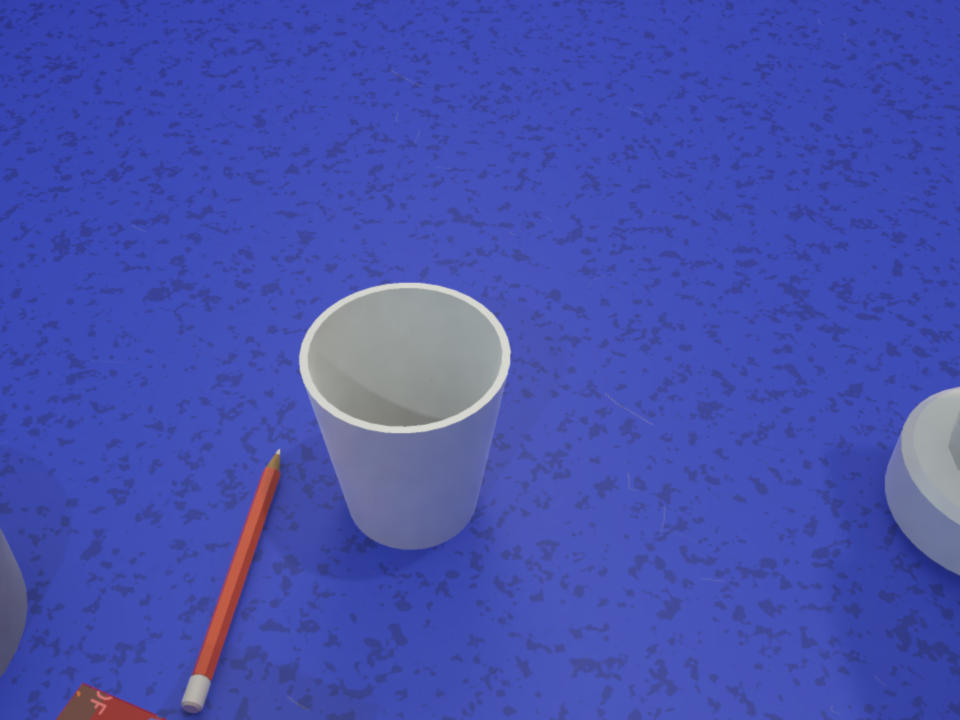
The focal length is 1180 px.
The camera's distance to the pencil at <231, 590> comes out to 18.3 inches.
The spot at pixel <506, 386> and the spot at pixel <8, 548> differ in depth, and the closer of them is the spot at pixel <8, 548>.
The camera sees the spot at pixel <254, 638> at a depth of 18.0 inches.
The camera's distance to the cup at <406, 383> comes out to 19.7 inches.
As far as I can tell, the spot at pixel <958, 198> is 25.8 inches from the camera.
